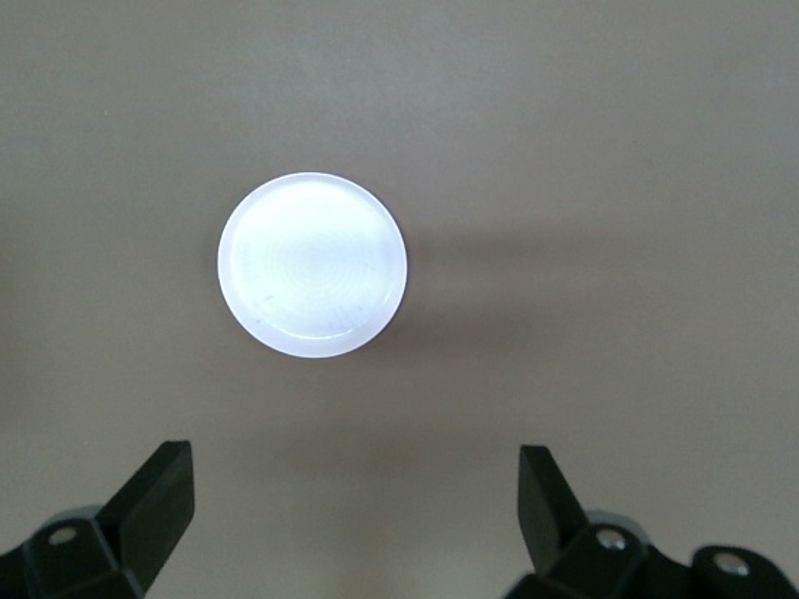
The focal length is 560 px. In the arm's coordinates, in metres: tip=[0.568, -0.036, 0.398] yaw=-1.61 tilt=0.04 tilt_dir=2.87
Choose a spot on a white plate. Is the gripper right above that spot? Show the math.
White plate: at (312, 253)
Where the gripper would land: (386, 256)
Gap right in the image ≈ -0.072 m
Gap up in the image ≈ 0.002 m
Image right, in the arm's axes = (cos(yaw), sin(yaw)) = (cos(-1.61), sin(-1.61)) = (-0.039, -0.999)
Image up, in the arm's axes = (-sin(yaw), cos(yaw)) = (0.999, -0.039)
Move = gap right · image right + gap up · image up = -0.072 · (-0.039, -0.999) + 0.002 · (0.999, -0.039) = (0.005, 0.072) m
Target = tip + move = (0.568, -0.036) + (0.005, 0.072) = (0.573, 0.036) m
Length of the move = √(0.005² + 0.072²) = 0.072 m
Lined up (within 0.02 m)? 0.072 ≥ 0.02, so no
